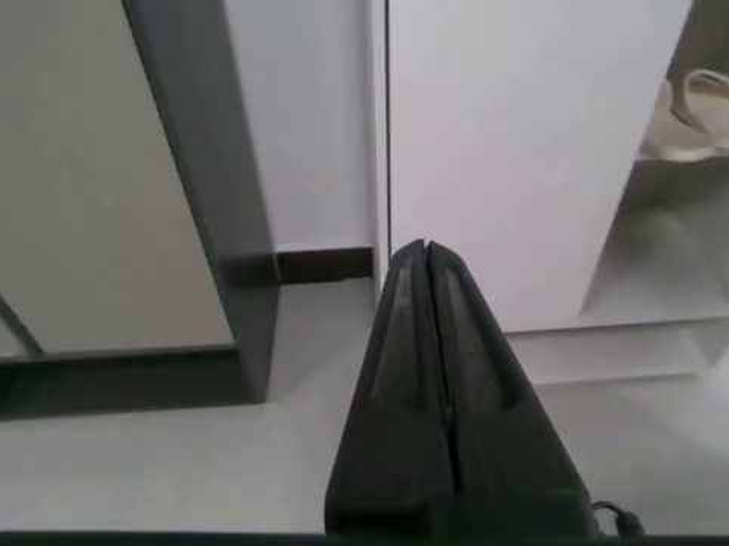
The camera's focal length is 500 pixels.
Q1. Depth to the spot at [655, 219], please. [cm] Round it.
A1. roughly 79 centimetres

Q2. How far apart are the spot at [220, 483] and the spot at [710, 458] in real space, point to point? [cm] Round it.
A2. roughly 67 centimetres

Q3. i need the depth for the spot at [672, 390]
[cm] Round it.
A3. roughly 73 centimetres

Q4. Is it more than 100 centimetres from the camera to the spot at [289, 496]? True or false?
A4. false

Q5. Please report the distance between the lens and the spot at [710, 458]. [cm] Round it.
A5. roughly 65 centimetres

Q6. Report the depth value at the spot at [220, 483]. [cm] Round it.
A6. roughly 66 centimetres

